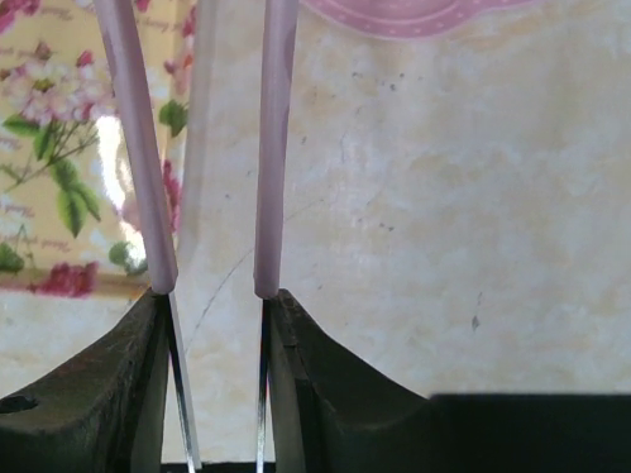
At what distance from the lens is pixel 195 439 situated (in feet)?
1.030

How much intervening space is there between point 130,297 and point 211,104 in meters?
0.110

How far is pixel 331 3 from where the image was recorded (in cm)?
26.3

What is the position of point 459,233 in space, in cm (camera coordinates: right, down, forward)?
(7.9, -0.2, 31.9)

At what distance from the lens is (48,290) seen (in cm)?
26.7

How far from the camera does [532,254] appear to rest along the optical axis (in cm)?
33.0

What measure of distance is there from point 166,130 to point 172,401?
0.154 meters

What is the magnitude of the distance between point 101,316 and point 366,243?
0.152 metres

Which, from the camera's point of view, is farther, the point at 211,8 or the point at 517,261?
the point at 517,261

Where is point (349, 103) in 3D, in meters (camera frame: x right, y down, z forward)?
(0.017, -0.071, 0.294)

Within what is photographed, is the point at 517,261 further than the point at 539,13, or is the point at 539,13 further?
the point at 517,261

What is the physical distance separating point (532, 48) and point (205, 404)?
266 millimetres

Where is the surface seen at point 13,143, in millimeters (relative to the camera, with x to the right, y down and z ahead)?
(-156, -48, 262)

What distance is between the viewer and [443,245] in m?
0.319

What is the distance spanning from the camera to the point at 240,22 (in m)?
0.276

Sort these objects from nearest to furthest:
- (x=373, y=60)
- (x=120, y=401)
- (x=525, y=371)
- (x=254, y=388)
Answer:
1. (x=120, y=401)
2. (x=373, y=60)
3. (x=254, y=388)
4. (x=525, y=371)

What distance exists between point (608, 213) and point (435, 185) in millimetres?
103

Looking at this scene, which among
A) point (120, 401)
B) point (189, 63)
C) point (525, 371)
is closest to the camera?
point (120, 401)

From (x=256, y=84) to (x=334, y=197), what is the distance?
7.4 centimetres

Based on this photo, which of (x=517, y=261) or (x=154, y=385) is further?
(x=517, y=261)

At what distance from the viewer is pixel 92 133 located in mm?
269

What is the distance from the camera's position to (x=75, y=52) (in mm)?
260

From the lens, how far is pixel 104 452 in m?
0.055
